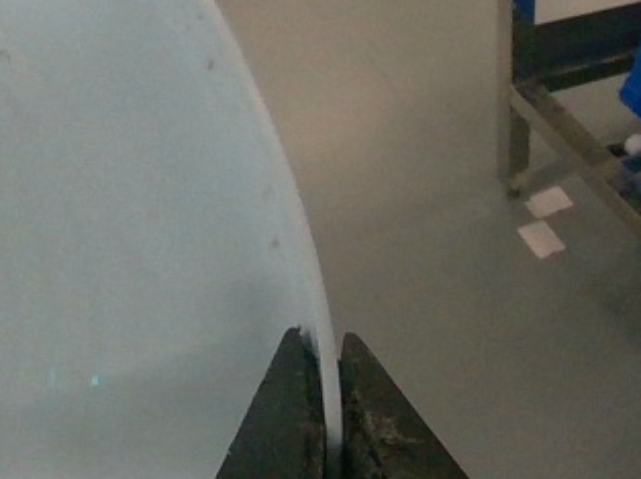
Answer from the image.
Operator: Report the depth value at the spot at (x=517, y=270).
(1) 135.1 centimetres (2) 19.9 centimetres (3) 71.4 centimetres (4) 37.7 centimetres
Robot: (1)
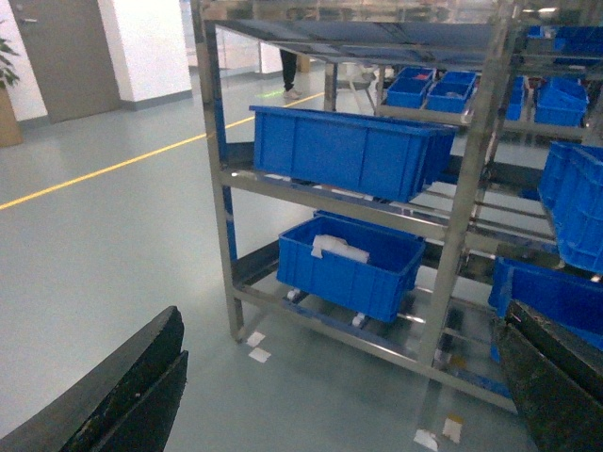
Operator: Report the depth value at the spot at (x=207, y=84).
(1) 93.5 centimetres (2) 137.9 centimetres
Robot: (1)
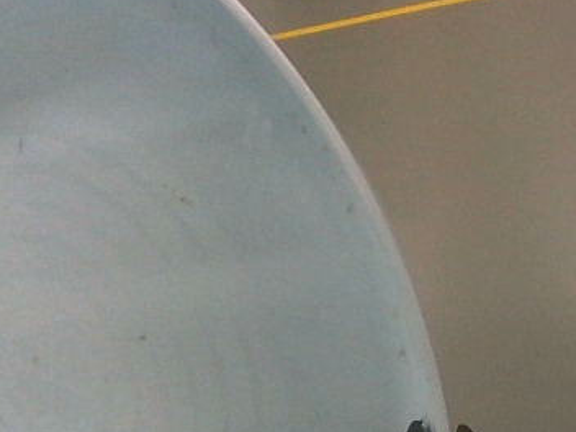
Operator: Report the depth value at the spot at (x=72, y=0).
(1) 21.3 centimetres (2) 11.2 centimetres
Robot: (2)
